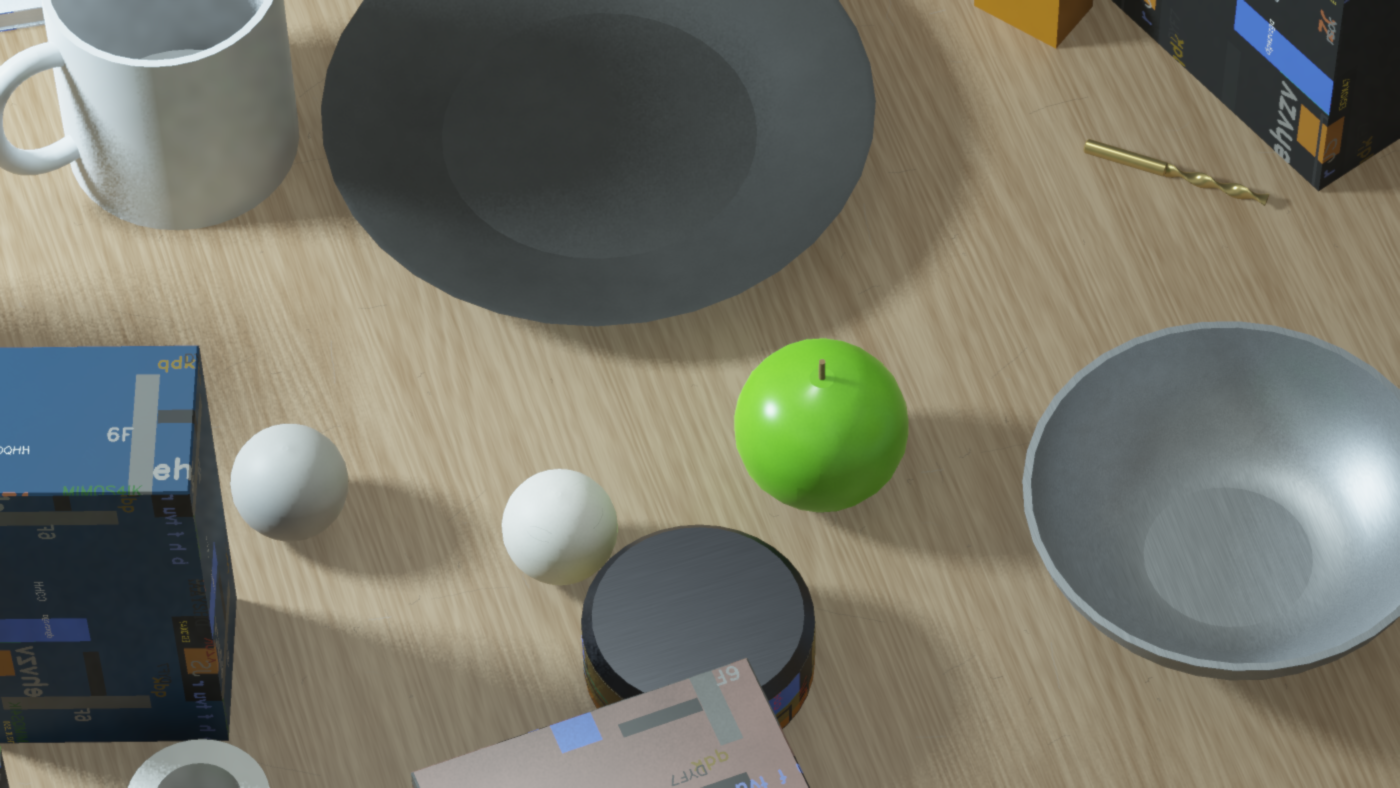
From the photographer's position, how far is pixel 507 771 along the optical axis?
1.807 m

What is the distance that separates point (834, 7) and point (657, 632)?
313 mm

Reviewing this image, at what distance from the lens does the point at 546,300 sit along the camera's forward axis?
6.574 ft

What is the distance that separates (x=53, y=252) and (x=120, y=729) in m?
0.230

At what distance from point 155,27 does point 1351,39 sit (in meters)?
0.474

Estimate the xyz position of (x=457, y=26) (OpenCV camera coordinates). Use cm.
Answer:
(-9.7, -14.7, 209.5)

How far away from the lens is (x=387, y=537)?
196.1cm

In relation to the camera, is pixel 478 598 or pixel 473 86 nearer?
pixel 478 598

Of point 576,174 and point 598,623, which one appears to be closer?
point 598,623

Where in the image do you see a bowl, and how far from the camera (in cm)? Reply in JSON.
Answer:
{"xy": [1223, 499], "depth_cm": 196.1}

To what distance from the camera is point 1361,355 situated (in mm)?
2005

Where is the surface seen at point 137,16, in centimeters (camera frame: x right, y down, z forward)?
(-22.3, -14.9, 207.4)

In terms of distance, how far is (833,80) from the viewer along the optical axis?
2.067m

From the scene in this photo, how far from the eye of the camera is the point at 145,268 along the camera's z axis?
6.683ft

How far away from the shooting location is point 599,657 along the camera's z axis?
1887mm

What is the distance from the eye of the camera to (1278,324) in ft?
6.609

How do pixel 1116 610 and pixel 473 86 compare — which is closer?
pixel 1116 610

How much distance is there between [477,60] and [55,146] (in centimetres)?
17.5
